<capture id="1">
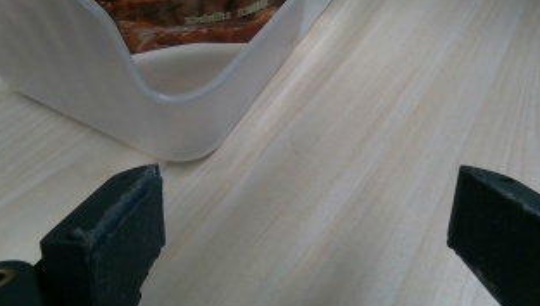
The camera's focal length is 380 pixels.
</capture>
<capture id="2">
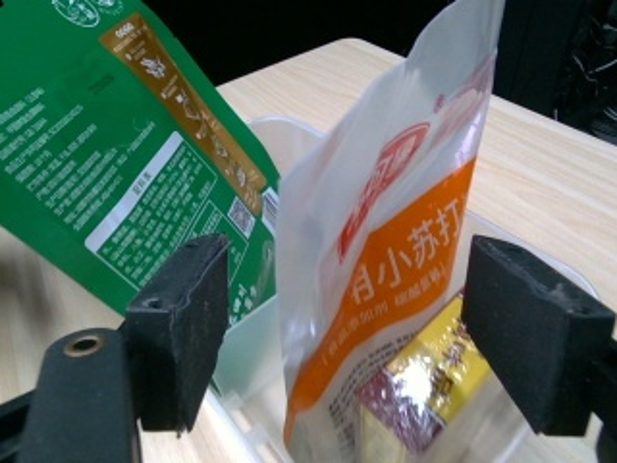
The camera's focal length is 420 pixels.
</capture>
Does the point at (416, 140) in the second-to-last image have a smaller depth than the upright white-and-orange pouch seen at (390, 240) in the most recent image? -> Nope
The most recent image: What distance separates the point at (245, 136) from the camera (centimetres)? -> 25.5 centimeters
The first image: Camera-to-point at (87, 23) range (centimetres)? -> 10.8 centimeters
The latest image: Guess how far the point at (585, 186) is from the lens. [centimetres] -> 33.9 centimeters
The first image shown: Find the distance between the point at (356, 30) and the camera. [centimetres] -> 25.1 centimeters
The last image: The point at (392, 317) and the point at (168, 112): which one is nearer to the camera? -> The point at (392, 317)
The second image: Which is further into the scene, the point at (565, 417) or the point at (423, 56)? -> The point at (423, 56)
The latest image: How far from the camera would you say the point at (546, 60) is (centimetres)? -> 110.5 centimeters
